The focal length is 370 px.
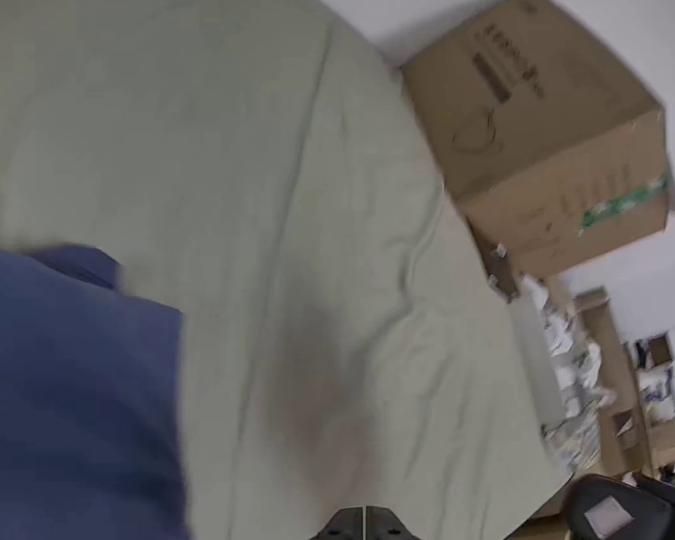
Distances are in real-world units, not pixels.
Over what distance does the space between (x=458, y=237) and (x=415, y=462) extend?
1.526 ft

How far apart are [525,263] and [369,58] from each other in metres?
0.687

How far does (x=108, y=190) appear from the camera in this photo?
0.656ft

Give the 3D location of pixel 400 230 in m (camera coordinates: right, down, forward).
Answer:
(0.080, -0.053, 0.469)

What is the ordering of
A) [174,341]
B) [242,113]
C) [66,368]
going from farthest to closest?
[242,113] > [174,341] > [66,368]

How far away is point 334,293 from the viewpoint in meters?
0.311

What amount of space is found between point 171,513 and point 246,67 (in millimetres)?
433

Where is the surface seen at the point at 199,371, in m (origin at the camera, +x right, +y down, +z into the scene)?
(-0.079, 0.054, 0.191)

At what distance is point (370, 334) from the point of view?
12.68 inches

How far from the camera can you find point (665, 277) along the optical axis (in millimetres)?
2058

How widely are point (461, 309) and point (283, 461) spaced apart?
38.9 centimetres

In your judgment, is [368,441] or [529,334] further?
[529,334]

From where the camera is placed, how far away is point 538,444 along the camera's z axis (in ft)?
1.842

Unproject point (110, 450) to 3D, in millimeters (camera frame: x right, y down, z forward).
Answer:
(-108, 76, 134)

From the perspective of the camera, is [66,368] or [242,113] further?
[242,113]

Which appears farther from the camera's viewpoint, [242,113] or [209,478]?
[242,113]

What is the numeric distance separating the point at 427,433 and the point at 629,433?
197.8 centimetres

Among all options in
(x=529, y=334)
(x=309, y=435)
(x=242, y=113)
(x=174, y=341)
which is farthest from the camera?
(x=529, y=334)

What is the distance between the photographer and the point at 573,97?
61.2cm

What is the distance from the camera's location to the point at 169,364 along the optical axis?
6.95 inches

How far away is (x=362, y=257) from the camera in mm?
370

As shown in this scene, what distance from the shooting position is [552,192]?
0.697m

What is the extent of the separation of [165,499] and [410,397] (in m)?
0.244
